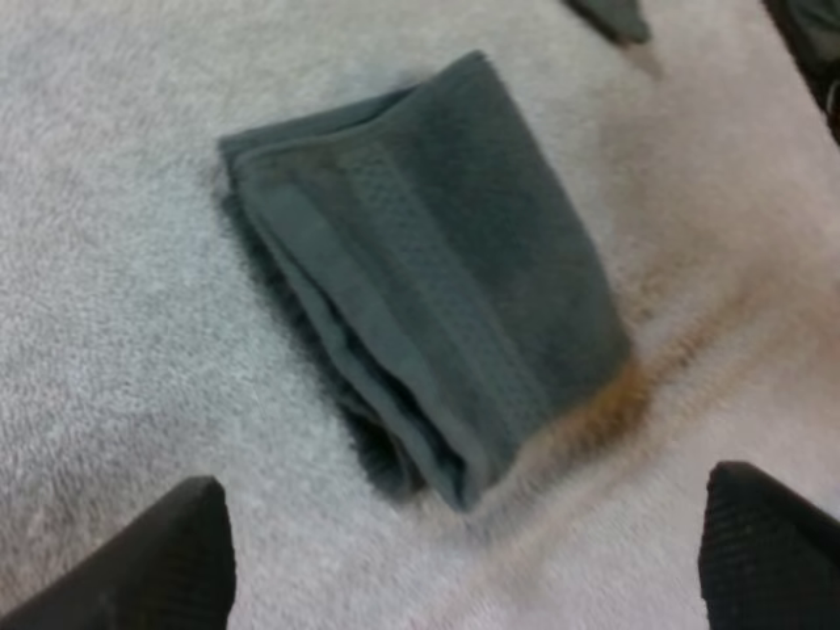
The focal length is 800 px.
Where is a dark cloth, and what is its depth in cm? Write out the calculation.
Pixel: (412, 215)
Edges: (353, 105), (522, 442)
Span in the image = √((522 − 353)² + (442 − 105)²) = 377 px
Physical span ≈ 15.3 cm
Depth = focal length × physical span ÷ span in the image = 800 × 15.3 ÷ 377 = 32.5 cm
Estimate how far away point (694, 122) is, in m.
0.47
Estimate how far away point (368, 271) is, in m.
0.29
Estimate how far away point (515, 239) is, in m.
0.34
